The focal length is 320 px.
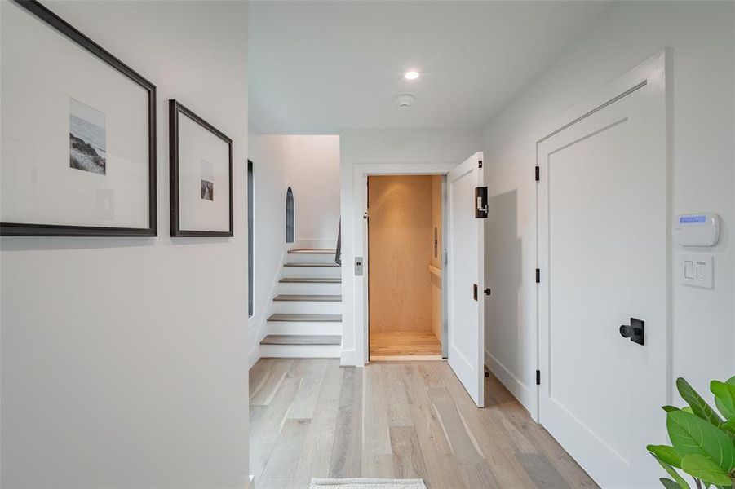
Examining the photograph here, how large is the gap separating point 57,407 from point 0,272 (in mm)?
276

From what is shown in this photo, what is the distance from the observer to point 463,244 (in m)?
2.82

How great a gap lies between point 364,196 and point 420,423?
6.69ft

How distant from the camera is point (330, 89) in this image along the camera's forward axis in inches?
93.0

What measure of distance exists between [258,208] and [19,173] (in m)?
3.07

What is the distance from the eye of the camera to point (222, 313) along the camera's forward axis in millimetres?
1225

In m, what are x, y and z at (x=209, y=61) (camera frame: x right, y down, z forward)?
(-0.56, -0.65, 1.13)

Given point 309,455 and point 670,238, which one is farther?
point 309,455

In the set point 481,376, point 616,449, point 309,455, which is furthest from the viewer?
point 481,376

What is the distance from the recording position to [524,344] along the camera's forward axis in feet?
7.86

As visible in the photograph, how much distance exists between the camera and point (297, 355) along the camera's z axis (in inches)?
134

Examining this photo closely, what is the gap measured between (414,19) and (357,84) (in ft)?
2.44

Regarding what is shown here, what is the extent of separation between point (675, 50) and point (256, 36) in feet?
6.21

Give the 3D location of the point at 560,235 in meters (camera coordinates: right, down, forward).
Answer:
(1.18, -0.05, 1.95)

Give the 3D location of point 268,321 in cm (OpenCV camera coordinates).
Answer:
(-111, 87, 359)

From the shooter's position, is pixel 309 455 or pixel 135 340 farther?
pixel 309 455

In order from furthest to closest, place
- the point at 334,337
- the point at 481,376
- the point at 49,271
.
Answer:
the point at 334,337 > the point at 481,376 > the point at 49,271

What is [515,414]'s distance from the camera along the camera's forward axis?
233cm

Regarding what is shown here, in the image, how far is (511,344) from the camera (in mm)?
2629

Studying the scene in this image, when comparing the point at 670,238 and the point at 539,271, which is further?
the point at 539,271

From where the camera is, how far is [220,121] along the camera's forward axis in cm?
120

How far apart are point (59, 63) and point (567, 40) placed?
87.6 inches

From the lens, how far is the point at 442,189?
3420mm
